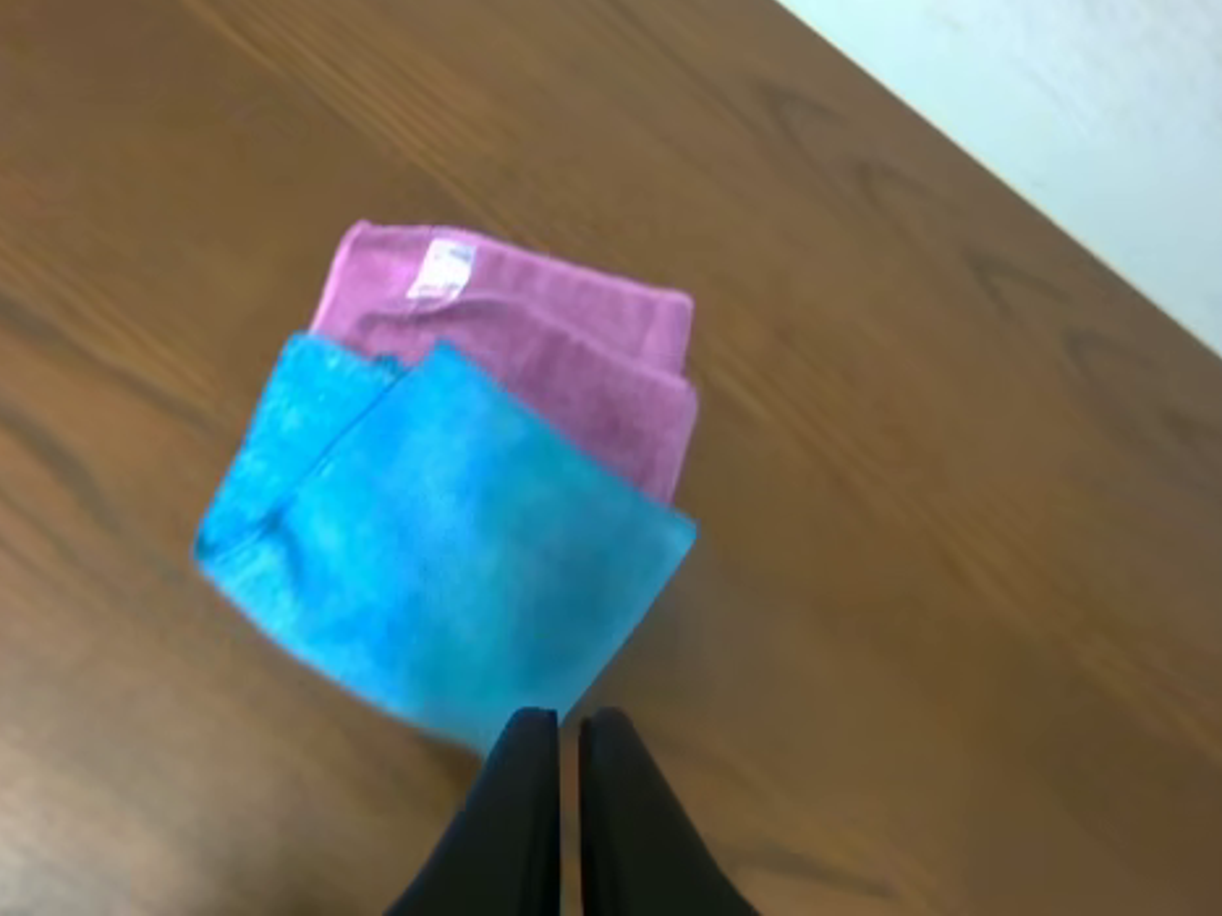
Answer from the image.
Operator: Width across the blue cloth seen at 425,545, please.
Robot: 0.164 m
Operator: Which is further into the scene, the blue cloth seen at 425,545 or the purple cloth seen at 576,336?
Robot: the purple cloth
